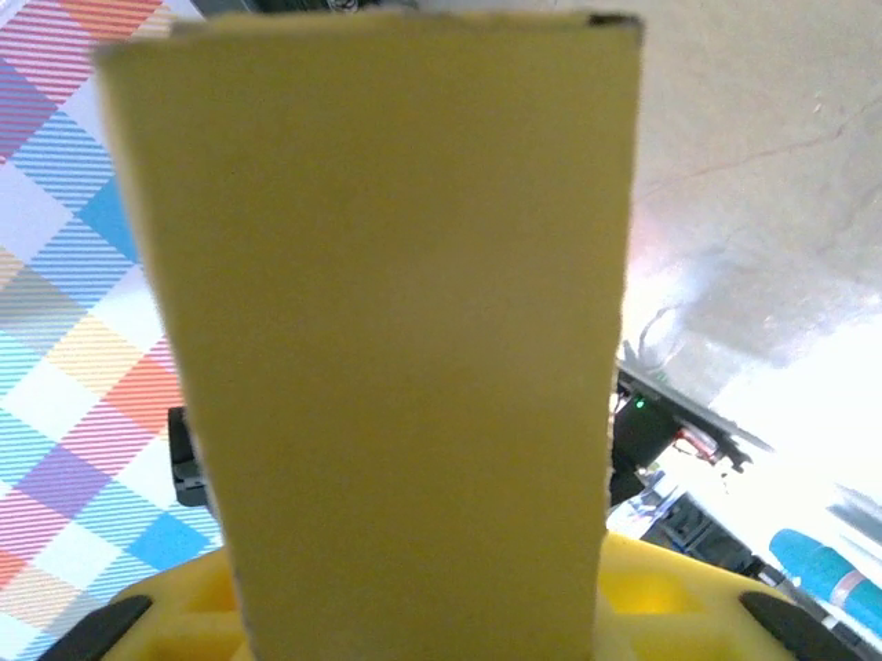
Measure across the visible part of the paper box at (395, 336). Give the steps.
Physical size ≈ 3.9 cm
Endpoints: (168, 336), (619, 336)
Size in the image = 619 − 168 = 451 px
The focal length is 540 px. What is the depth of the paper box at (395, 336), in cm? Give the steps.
Distance = focal length × physical size ÷ size in the image = 540 × 3.9 ÷ 451 = 4.7 cm
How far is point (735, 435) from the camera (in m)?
0.443
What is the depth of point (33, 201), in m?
0.650
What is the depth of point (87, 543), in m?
0.778
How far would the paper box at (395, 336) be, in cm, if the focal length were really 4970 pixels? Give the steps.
Distance = focal length × physical size ÷ size in the image = 4970 × 3.9 ÷ 451 = 43.0 cm
